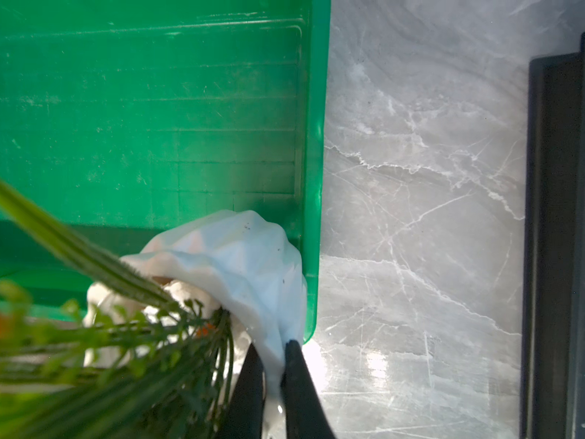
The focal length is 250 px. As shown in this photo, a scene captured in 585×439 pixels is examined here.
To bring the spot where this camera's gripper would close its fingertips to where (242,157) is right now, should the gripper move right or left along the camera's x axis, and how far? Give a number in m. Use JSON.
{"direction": "left", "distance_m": 0.040}

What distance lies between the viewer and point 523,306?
0.723 feet

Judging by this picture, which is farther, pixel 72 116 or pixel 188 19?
pixel 72 116

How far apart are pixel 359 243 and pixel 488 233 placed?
103 mm

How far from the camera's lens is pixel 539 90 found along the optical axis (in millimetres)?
197

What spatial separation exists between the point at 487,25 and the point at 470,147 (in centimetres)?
8.5

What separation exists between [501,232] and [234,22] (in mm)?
278

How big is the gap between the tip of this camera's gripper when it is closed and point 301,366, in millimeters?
18

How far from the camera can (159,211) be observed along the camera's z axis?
235mm

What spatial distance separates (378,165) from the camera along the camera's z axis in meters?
0.215

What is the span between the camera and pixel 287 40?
207 millimetres

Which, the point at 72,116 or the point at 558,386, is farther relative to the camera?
the point at 72,116

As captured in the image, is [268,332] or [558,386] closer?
[268,332]

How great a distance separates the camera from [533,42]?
0.196 meters

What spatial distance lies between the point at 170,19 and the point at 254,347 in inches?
9.98

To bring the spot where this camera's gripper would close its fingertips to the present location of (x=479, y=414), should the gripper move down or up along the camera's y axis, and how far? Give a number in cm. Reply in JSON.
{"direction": "down", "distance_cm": 11.5}

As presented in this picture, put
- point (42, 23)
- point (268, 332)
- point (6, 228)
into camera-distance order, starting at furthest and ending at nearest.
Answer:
point (6, 228), point (42, 23), point (268, 332)

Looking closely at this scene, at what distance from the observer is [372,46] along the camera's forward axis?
204mm

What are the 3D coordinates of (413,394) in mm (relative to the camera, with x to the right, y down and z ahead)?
(111, 151, 240)

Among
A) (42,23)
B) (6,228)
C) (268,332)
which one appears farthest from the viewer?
(6,228)

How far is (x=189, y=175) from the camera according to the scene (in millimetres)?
228

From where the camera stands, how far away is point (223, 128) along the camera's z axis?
0.220m

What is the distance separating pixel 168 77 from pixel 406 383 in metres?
0.344

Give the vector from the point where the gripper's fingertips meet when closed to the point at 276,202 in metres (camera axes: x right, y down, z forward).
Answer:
(-0.009, -0.064, 0.130)

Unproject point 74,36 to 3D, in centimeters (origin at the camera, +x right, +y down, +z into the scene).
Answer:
(-20.8, -16.2, 21.5)

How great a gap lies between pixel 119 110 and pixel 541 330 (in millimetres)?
409

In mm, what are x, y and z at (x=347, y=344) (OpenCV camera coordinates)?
(51, 109, 238)
